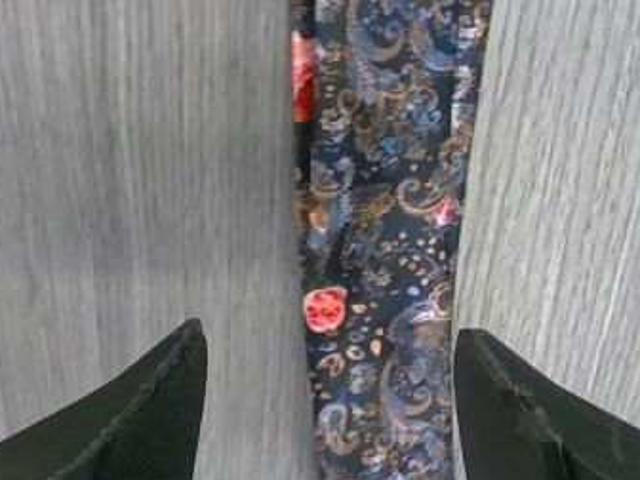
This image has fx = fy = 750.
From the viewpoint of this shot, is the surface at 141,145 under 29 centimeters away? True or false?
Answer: true
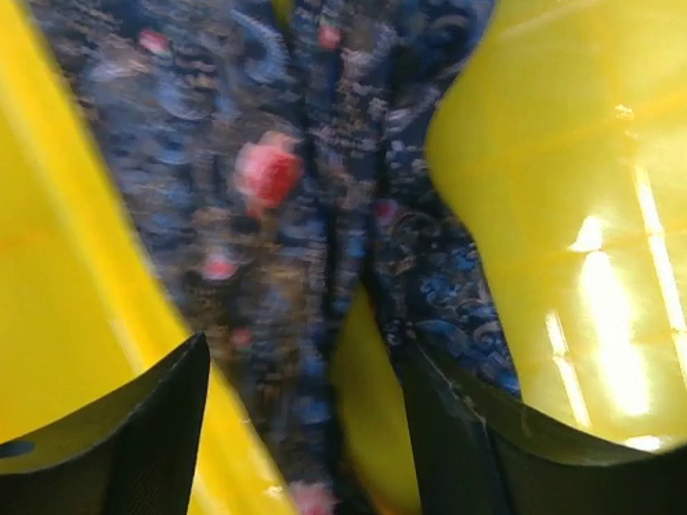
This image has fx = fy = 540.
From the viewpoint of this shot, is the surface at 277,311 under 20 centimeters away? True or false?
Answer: true
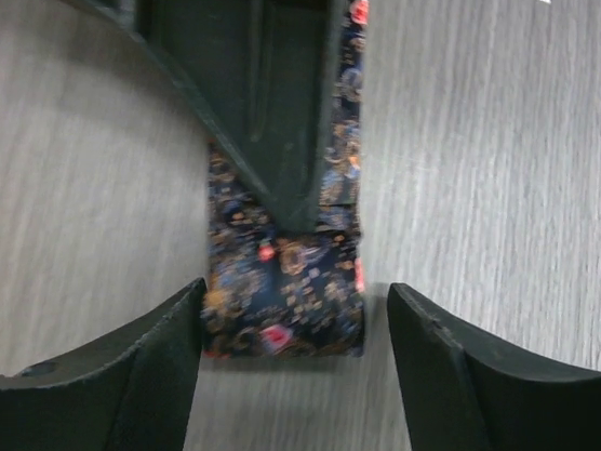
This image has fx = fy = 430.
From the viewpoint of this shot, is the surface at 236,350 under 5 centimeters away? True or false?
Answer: false
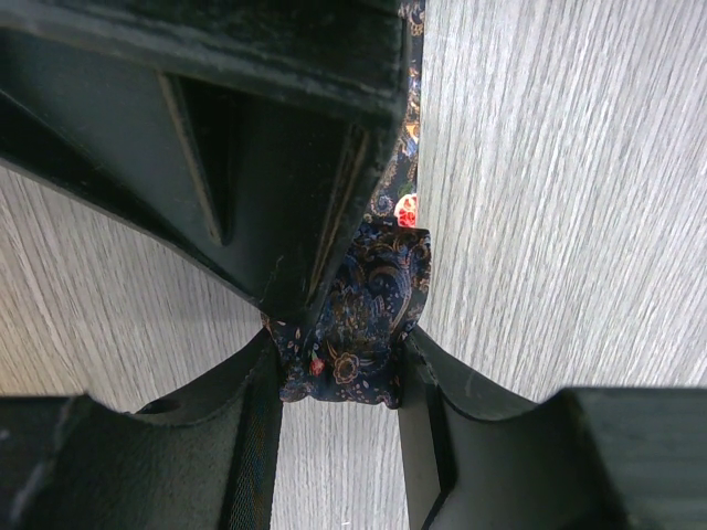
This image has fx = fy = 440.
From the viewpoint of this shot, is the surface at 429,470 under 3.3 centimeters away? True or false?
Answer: false
